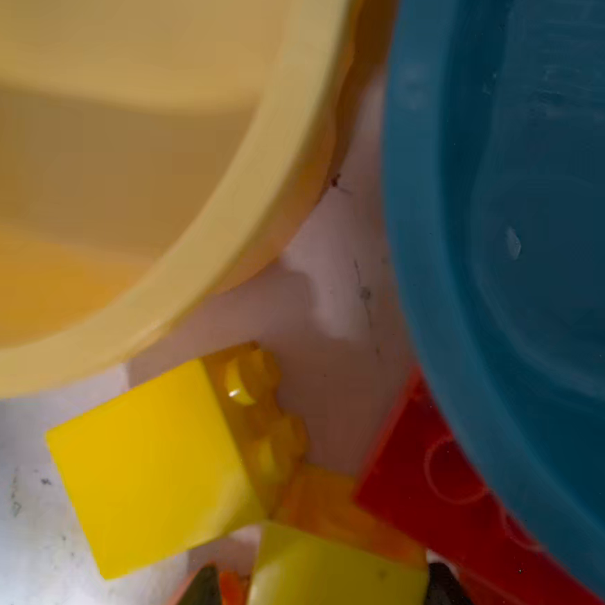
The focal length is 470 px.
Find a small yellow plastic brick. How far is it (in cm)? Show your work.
Pixel: (177, 462)
Edges: (152, 379), (217, 537)
Span in the image = √((217 − 152)² + (537 − 379)²) = 171 px
True span ≈ 3.1 cm
Distance = focal length × true span / span in the image = 470 × 3.1 / 171 = 8.5 cm
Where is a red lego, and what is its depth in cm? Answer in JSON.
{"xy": [423, 488], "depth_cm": 9.0}
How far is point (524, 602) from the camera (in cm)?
8.7
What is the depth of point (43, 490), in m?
0.136
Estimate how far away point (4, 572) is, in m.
0.140
